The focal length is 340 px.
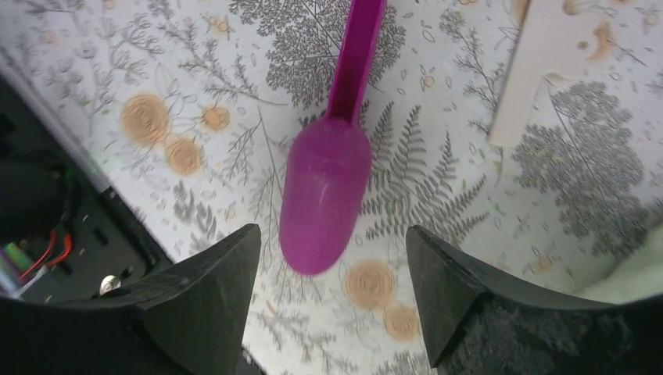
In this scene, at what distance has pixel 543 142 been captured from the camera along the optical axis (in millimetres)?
246

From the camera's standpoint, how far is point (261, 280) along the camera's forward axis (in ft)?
0.88

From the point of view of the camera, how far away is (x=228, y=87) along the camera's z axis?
25.3 cm

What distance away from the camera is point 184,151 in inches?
10.22

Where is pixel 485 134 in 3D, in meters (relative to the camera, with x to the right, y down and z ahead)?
(0.111, -0.042, 0.247)

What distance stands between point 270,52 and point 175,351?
22.4 centimetres

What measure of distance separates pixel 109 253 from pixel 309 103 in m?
0.19

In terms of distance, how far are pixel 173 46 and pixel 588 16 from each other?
289 millimetres

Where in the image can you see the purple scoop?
[324, 196]

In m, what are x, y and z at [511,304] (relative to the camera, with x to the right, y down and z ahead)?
(0.033, 0.021, 0.063)

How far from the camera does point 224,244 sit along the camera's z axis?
0.12 meters

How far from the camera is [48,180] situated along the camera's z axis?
0.794 feet

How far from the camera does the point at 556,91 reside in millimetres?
242

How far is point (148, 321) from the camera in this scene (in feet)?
0.20

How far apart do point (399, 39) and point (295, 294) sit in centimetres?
20.8
